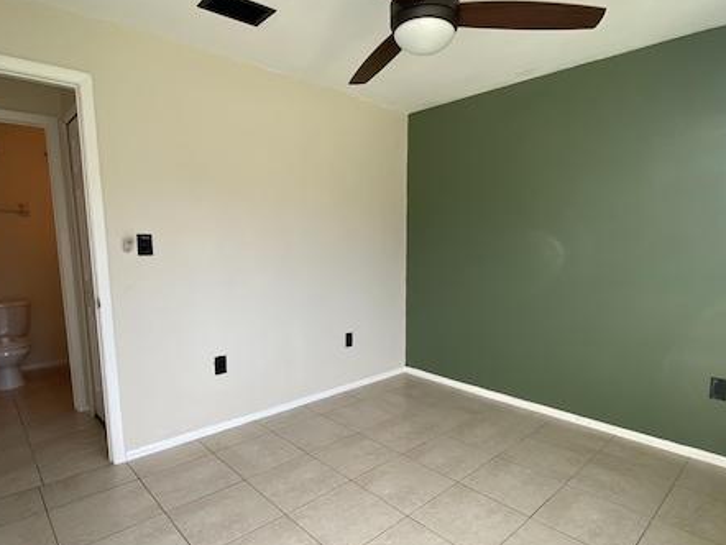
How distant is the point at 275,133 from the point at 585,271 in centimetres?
230

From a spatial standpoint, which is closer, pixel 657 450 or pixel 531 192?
pixel 657 450

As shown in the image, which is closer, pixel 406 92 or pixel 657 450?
pixel 657 450

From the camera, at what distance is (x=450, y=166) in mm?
3579

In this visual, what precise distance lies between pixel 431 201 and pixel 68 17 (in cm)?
263

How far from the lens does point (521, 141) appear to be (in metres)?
3.10

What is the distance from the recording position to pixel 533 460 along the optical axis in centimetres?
235

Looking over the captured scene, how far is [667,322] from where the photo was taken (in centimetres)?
245

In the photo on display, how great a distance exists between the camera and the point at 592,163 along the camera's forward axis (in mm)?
2758

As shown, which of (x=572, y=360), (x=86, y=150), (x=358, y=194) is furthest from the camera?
(x=358, y=194)

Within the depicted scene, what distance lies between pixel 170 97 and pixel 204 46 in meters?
0.37

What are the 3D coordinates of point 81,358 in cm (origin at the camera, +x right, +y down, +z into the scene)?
(-210, 66, 315)

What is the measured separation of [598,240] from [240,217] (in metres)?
2.35

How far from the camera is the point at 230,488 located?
2.12 meters

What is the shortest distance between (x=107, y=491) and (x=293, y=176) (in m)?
2.22

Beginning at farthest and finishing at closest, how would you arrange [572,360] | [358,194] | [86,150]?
[358,194] → [572,360] → [86,150]

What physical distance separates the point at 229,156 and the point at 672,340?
294 centimetres

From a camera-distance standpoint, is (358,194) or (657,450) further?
(358,194)

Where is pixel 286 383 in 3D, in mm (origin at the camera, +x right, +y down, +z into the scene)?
(-576, 858, 3156)

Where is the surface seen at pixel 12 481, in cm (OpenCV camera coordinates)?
(-186, 112, 219)

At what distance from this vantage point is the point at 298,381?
3226 millimetres

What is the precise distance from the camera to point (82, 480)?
221cm

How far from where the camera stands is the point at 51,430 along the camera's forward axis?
2.81 m
